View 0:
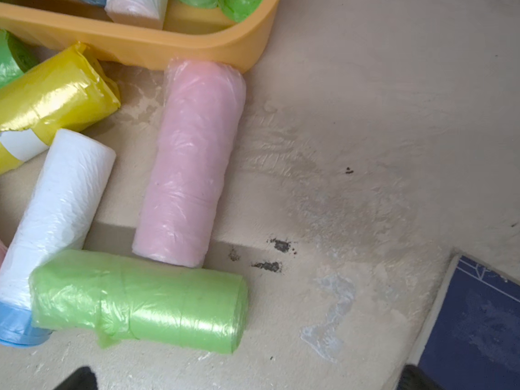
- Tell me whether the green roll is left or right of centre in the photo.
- Left
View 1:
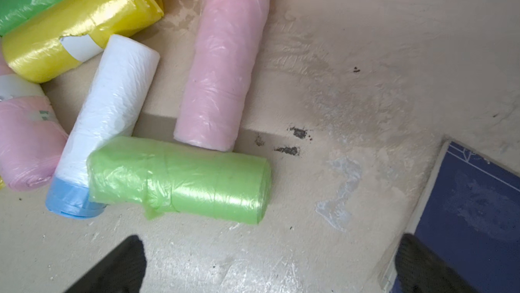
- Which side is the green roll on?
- Left
